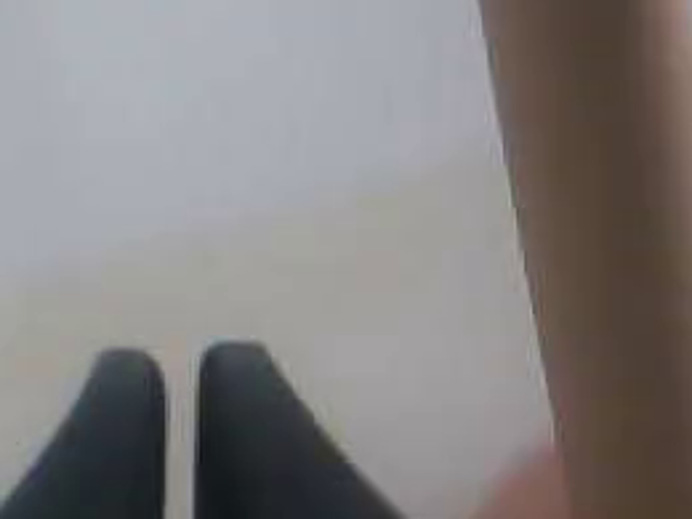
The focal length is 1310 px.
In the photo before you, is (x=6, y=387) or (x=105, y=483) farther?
(x=6, y=387)

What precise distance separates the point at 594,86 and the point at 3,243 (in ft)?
1.373

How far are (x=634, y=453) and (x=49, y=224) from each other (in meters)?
0.377

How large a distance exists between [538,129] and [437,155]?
0.395 m

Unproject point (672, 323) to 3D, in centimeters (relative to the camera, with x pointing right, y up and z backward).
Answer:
(7.5, -1.4, -32.3)

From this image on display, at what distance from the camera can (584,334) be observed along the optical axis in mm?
324

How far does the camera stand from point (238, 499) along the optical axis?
0.092 m

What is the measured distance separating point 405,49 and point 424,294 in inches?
5.24

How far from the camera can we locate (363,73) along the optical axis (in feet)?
2.165

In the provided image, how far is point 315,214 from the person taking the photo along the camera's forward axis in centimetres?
69.6

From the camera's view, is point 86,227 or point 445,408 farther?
point 86,227

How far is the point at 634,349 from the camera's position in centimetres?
32.4

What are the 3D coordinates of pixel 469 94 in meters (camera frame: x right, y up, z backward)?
(0.063, 0.085, -0.681)

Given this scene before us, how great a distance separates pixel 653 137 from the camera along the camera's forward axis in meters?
0.297

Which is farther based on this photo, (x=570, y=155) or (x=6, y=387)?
(x=6, y=387)

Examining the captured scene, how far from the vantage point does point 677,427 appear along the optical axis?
0.341 metres

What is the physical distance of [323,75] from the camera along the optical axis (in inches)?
25.73

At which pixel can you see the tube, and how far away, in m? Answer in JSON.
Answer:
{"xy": [594, 102], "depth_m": 0.289}
